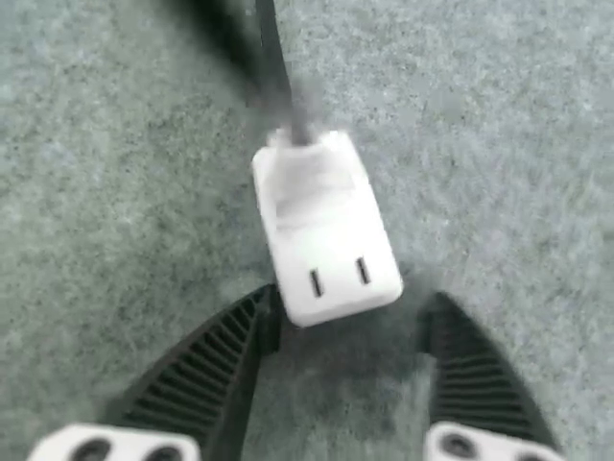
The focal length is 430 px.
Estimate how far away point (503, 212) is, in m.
0.142
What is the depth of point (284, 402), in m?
0.119
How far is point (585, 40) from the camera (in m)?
0.167
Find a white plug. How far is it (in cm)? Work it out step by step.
Position in the image: (329, 245)
Edges: (301, 147), (349, 314)
Apparent size = √((349 - 301)² + (314 - 147)²) = 174 px
True size ≈ 4.4 cm
Distance from the camera = focal length × true size / apparent size = 430 × 4.4 / 174 = 10.9 cm
